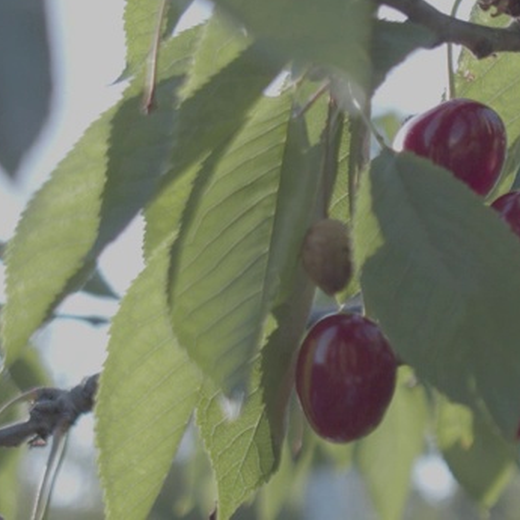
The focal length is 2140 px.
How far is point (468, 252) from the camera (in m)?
0.328
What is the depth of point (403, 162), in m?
0.343
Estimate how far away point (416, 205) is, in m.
0.334
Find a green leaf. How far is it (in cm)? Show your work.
Position in the image: (88, 201)
Edges: (6, 364), (196, 32)
Size in pixels = √((196 - 6)² + (364 - 32)²) = 383 px
Real size ≈ 5.8 cm
Distance = focal length × real size / size in pixels = 2140 × 5.8 / 383 = 32.4 cm
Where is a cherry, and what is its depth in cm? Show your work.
Position in the image: (345, 377)
Edges: (342, 442), (347, 314)
Size in pixels = √((347 - 342)² + (442 - 314)²) = 128 px
Real size ≈ 2.3 cm
Distance = focal length × real size / size in pixels = 2140 × 2.3 / 128 = 38.5 cm
